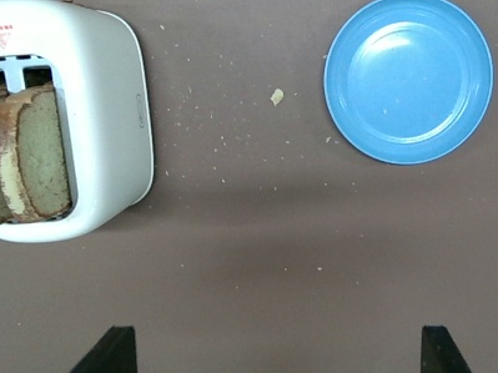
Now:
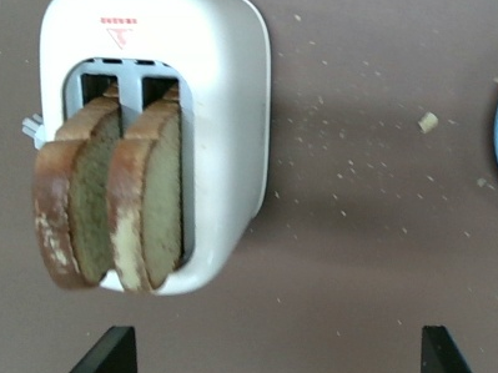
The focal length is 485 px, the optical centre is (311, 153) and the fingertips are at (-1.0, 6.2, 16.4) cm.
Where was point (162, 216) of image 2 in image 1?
[43, 165]
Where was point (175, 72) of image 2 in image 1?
[47, 62]
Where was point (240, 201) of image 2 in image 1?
[117, 161]
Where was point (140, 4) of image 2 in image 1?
[14, 14]
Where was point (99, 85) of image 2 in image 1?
out of view
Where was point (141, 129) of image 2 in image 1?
[18, 97]
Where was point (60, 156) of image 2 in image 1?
out of view
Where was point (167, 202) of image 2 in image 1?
[48, 156]
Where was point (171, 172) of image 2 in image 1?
[50, 134]
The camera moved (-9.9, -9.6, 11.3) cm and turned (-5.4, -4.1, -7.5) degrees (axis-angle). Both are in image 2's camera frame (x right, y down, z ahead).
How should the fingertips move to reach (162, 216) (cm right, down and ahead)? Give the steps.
Match in image 1: (43, 165)
Lens distortion: small
Without the rotation = (43, 165) rotated by (5.4, 4.1, 7.5) degrees = (89, 88)
Shift in y = 88 − 216 = -128 px
Pixels from centre = 88 − 153 = -65 px
Depth = (focal length × move down − pixels from centre × move ahead) ÷ shift = (485 × (-9.6) − (-65) × 11.3) ÷ (-128) = (-4656 − (-734.5)) ÷ (-128) = -3921.5 ÷ (-128) = 30.6 cm
Right of the camera = (x − centre x) × depth ÷ focal length = (162 − 311) × 30.6 ÷ 485 = -9.4 cm
Down from the camera = (y − centre y) × depth ÷ focal length = (216 − 153) × 30.6 ÷ 485 = 4.0 cm
Offset = (right, down, depth) − fingertips = (-9.4, 4.0, 30.6) − (-1.0, 6.2, 16.4) = (-8.4, -2.2, 14.2) cm
Would the fingertips close on that exact spot? no
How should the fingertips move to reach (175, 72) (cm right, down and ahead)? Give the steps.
Match in image 1: (47, 62)
Lens distortion: small
Without the rotation = (47, 62) rotated by (5.4, 4.1, 7.5) degrees = (101, -14)
Shift in y = -14 − 72 = -86 px
Pixels from centre = -14 − 153 = -167 px
Depth = (focal length × move down − pixels from centre × move ahead) ÷ shift = (485 × (-9.6) − (-167) × 11.3) ÷ (-86) = (-4656 − (-1887.1)) ÷ (-86) = -2768.9 ÷ (-86) = 32.2 cm
Right of the camera = (x − centre x) × depth ÷ focal length = (175 − 311) × 32.2 ÷ 485 = -9.0 cm
Down from the camera = (y − centre y) × depth ÷ focal length = (72 − 153) × 32.2 ÷ 485 = -5.4 cm
Offset = (right, down, depth) − fingertips = (-9.0, -5.4, 32.2) − (-1.0, 6.2, 16.4) = (-8.0, -11.6, 15.8) cm
Would the fingertips close on that exact spot? no
